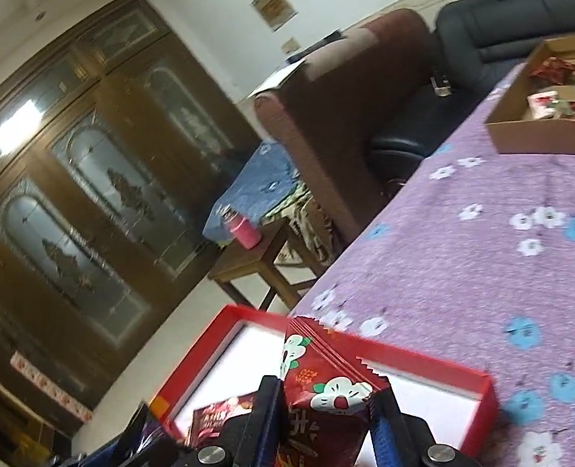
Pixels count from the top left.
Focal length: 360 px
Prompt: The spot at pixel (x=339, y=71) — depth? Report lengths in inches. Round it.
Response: 49 in from the camera.

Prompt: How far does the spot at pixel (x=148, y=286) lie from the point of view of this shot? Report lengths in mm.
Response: 2898 mm from the camera.

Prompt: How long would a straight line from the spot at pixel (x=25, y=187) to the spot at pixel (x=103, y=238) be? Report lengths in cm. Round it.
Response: About 85 cm apart.

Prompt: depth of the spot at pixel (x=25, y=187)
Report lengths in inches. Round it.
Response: I'd say 93 in.

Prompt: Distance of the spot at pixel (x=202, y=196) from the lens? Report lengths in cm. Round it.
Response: Its depth is about 314 cm.

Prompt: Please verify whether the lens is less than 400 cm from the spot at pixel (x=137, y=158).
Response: Yes

